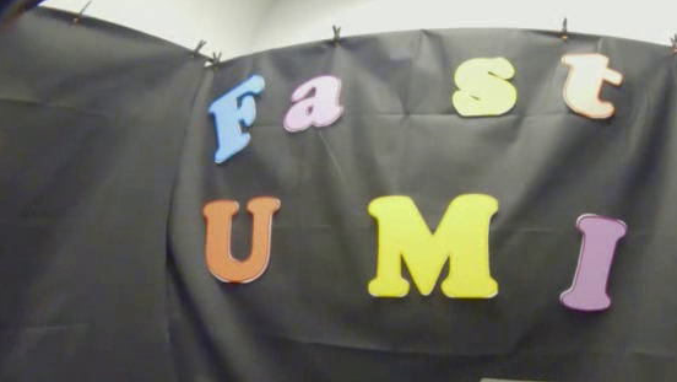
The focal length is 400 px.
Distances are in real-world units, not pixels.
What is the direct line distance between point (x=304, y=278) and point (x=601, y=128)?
100.9 centimetres.

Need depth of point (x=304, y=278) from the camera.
117.5 centimetres.

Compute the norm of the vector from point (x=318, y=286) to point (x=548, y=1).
136.0 centimetres.

